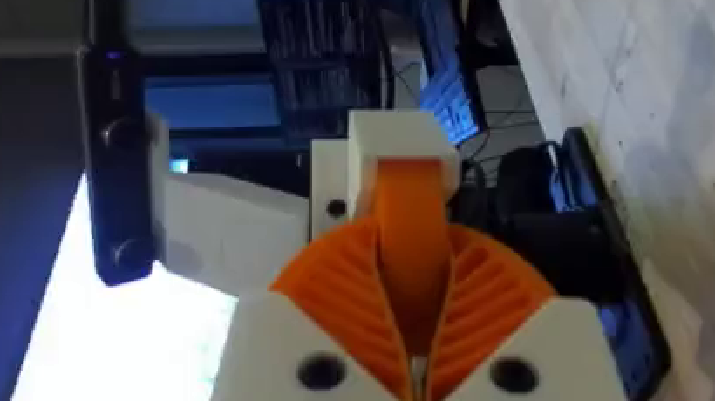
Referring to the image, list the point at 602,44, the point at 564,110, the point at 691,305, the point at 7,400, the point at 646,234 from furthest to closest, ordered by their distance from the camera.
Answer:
the point at 7,400, the point at 564,110, the point at 602,44, the point at 646,234, the point at 691,305

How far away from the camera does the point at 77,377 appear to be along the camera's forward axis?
2382 millimetres

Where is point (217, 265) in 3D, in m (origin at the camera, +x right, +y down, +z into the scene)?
(-0.072, 0.034, 0.337)

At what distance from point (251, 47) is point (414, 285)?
11.215ft

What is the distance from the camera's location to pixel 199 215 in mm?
330

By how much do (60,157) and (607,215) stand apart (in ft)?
9.910

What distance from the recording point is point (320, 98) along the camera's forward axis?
2179 millimetres

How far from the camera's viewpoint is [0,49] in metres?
3.225

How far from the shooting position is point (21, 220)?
2.809m

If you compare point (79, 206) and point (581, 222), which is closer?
point (581, 222)

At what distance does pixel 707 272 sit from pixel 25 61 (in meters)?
3.642

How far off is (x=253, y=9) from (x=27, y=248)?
1.530 meters

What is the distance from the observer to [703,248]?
0.313m

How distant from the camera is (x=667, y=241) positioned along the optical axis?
350 millimetres

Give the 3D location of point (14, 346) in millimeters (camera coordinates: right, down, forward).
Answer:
(-1269, 542, 2464)

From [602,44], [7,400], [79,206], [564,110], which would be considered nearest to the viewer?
[602,44]

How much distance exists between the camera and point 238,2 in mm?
3225

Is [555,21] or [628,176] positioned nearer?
[628,176]

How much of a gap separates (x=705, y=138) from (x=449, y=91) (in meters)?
0.756

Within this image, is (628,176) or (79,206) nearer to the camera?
(628,176)

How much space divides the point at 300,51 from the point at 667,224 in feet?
5.996

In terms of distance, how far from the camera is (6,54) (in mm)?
3298

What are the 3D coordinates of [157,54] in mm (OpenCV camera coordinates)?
(-1036, -761, 3398)
